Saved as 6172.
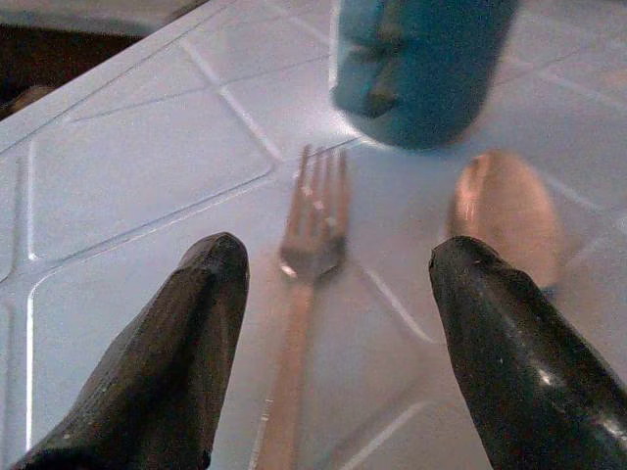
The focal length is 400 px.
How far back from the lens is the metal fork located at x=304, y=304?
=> 12.3 centimeters
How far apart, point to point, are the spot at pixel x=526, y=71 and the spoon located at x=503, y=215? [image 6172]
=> 17.2 centimeters
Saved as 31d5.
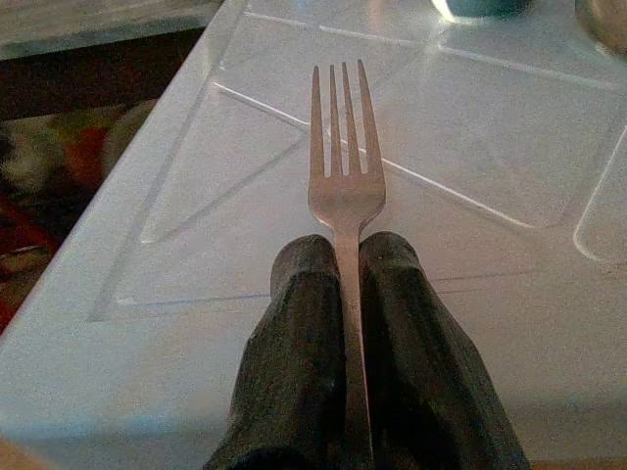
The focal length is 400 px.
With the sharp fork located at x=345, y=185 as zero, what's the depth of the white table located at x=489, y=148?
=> 2.9 centimeters
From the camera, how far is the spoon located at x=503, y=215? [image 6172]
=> 12.0 centimeters
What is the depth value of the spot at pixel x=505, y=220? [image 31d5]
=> 12.2 centimeters
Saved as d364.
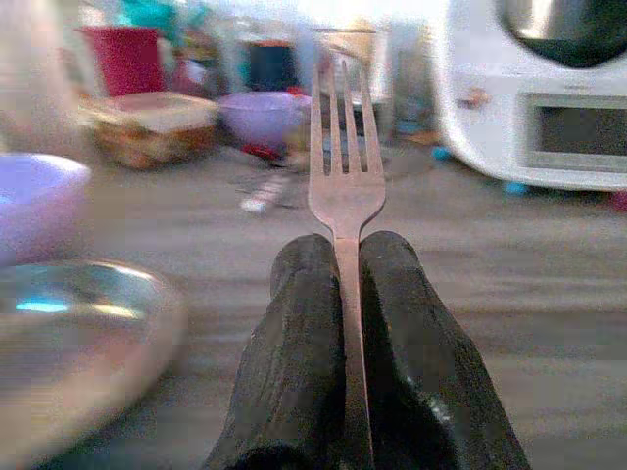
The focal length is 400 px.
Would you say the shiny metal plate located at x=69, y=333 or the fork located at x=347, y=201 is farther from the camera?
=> the shiny metal plate
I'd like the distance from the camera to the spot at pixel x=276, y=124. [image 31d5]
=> 17.7 centimeters
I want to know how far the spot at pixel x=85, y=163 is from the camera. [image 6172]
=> 17.4 centimeters
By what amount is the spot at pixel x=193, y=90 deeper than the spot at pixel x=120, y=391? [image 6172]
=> 16.5 centimeters
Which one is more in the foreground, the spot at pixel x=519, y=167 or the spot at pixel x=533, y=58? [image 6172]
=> the spot at pixel x=519, y=167
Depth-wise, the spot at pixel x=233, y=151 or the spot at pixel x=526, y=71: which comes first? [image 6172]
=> the spot at pixel x=233, y=151
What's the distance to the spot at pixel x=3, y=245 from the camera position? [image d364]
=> 23.0 centimeters
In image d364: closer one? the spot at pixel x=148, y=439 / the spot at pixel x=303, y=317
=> the spot at pixel x=303, y=317
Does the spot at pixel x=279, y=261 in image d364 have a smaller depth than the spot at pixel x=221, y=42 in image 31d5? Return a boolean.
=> true
